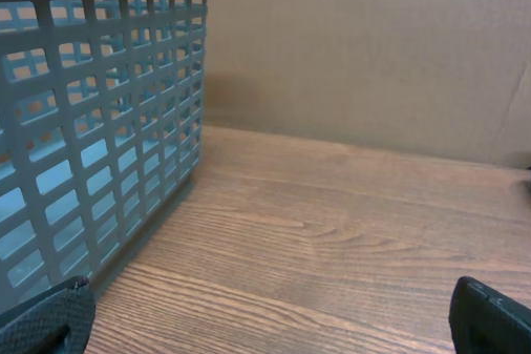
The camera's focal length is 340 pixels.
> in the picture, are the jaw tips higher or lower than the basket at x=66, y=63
In the picture, the jaw tips appear lower than the basket at x=66, y=63.
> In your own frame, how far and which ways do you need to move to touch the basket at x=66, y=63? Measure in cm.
Move the gripper 12 cm left, 4 cm up and 14 cm forward.
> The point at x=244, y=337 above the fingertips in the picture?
No.
